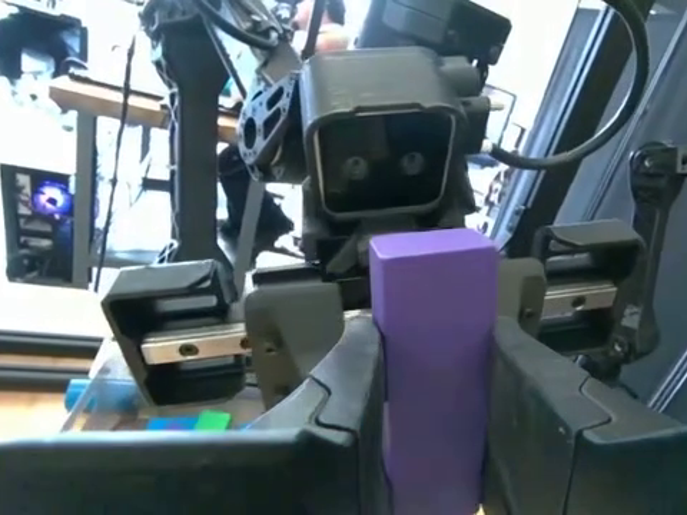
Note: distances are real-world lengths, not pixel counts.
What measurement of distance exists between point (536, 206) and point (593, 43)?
22.9cm

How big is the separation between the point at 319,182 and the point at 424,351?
0.08m

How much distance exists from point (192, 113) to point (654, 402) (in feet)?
7.21

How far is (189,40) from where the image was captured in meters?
0.43

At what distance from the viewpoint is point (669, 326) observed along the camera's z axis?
1.84 m

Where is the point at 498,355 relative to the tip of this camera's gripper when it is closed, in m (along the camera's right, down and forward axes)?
(0.008, -0.002, -0.023)

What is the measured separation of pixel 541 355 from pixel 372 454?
1.34 inches

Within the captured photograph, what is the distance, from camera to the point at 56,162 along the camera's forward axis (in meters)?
1.89

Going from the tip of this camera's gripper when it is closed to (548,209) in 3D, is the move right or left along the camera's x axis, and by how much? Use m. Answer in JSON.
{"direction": "right", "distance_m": 0.232}

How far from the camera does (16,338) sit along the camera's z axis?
1.763ft

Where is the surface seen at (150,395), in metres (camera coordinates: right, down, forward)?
(-0.070, 0.051, 0.176)

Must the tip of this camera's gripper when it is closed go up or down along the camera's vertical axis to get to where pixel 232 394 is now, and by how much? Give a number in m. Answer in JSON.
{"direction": "down", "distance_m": 0.032}

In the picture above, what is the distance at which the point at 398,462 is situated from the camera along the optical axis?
107mm

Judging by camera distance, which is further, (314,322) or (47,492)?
(314,322)

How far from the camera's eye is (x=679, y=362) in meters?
1.79

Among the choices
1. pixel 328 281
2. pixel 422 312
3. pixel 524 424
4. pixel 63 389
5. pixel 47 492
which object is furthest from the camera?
pixel 63 389

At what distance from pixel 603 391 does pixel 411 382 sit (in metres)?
0.04

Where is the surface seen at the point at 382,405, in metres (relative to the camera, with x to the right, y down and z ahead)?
(0.007, 0.027, 0.085)

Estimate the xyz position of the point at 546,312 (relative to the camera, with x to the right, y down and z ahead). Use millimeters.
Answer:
(80, 22, 175)

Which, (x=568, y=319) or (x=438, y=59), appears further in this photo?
(x=568, y=319)

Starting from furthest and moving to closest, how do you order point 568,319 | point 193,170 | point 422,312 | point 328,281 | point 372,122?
point 193,170, point 568,319, point 328,281, point 372,122, point 422,312

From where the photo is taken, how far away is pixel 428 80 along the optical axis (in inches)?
6.02

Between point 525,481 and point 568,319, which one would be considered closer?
point 525,481

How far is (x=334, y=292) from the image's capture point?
15.0cm

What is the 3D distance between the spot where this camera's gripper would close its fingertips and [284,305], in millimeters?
56

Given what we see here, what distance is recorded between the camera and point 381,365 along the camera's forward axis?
3.31 inches

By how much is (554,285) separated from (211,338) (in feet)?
0.43
